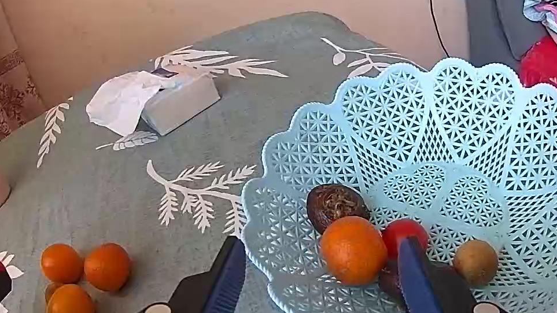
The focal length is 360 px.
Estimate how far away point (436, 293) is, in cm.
8.4
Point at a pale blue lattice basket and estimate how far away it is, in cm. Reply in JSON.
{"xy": [456, 148], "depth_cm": 25.5}
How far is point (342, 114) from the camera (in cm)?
27.2
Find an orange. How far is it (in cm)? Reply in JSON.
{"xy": [353, 247], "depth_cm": 17.7}
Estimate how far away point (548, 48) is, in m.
1.112
